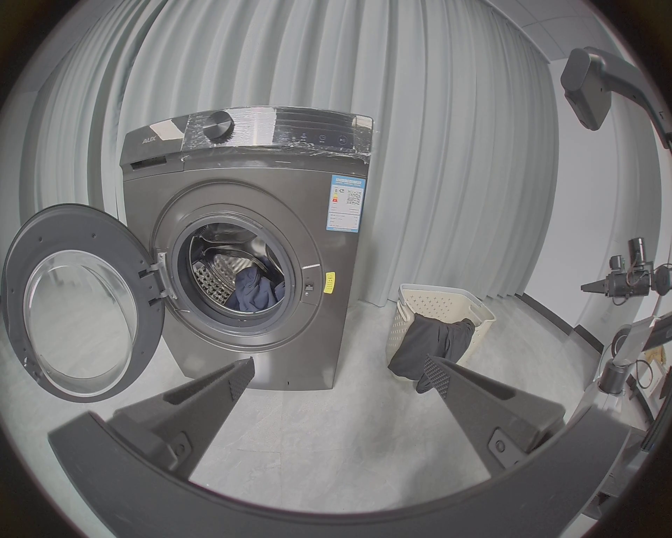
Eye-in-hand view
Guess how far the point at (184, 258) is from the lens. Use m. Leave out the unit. 0.392
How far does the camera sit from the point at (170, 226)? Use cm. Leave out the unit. 32.5
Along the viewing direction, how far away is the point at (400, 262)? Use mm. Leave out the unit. 1130
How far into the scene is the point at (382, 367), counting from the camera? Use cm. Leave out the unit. 74.0
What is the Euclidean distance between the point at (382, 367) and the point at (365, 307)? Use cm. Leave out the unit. 47.1
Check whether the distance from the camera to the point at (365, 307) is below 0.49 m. no
